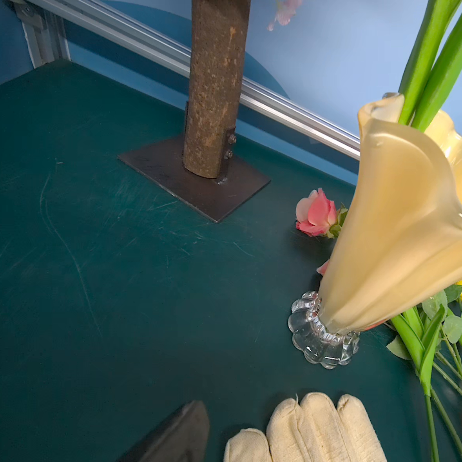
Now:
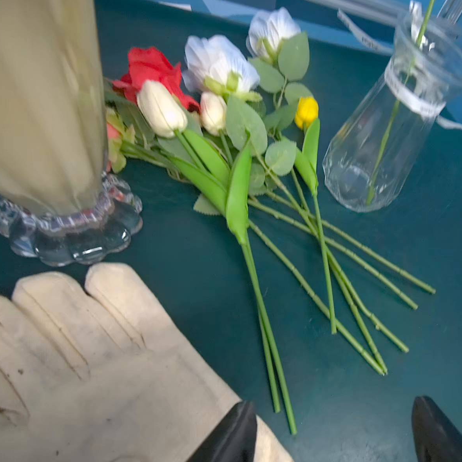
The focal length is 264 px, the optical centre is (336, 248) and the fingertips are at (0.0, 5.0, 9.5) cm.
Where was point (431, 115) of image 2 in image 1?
out of view
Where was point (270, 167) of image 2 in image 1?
[447, 335]
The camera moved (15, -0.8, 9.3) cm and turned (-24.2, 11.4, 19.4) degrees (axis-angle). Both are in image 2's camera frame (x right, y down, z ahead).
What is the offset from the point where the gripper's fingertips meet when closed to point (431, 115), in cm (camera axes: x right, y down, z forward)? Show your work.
In image 1: out of view, so can't triangulate
Depth by eye ≈ 25.2 cm
Right of the camera ≈ 9.2 cm
Down from the camera ≈ -12.0 cm
Offset = (right, down, depth) - fingertips = (9.2, -12.0, 25.2) - (0.0, 5.0, 9.5) = (9.2, -17.0, 15.7) cm
Between the fingers? no
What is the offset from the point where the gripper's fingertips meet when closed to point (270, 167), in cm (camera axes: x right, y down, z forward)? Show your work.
In image 1: (447, 335)
Lens distortion: small
Corrected for the turn = (447, 335) rotated by (24.2, -11.4, -19.4) degrees = (390, 191)
Disparity in x = 390 - 270 = 120 px
Pixels from centre = 390 - 336 = 54 px
Depth = (focal length × move right - pixels from centre × move ahead) / disparity = (264 × 15 - 54 × 9.3) / 120 = (3960 - 502.2) / 120 = 3457.8 / 120 = 28.8 cm
Right of the camera ≈ -7.2 cm
Down from the camera ≈ -8.3 cm
Offset = (right, down, depth) - fingertips = (-7.2, -8.3, 28.8) - (0.0, 5.0, 9.5) = (-7.2, -13.3, 19.3) cm
Between the fingers? no
